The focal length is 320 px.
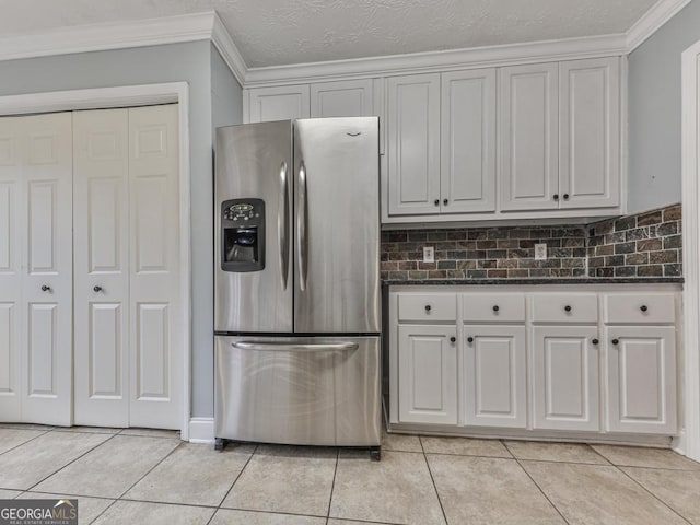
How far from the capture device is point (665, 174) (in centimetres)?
182

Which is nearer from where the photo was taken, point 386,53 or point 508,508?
point 508,508

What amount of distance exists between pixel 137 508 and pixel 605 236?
305 cm

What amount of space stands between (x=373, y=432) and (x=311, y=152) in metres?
1.51

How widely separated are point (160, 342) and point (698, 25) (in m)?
3.42

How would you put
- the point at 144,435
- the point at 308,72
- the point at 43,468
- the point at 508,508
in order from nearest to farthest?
the point at 508,508, the point at 43,468, the point at 144,435, the point at 308,72

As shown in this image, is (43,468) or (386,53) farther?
(386,53)

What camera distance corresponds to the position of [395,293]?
1.92m

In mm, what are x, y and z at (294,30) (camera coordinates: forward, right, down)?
(1961, -336, -1414)

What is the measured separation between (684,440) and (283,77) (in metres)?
3.25

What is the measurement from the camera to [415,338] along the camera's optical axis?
1894mm

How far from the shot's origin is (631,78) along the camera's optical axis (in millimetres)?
2041

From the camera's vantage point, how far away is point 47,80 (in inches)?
78.3

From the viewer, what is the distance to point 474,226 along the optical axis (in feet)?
7.84

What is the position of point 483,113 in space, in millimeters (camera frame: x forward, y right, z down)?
(2172, 903, -1006)

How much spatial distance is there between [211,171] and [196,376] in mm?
1207

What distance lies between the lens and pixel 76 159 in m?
2.06

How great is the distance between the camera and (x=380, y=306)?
5.63ft

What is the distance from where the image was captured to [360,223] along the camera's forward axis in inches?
67.1

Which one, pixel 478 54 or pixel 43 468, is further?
pixel 478 54

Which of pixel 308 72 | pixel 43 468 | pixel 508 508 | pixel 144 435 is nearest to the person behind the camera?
pixel 508 508

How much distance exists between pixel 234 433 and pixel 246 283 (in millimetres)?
819

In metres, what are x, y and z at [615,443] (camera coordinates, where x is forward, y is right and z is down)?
(1.79, 1.48, 1.01)
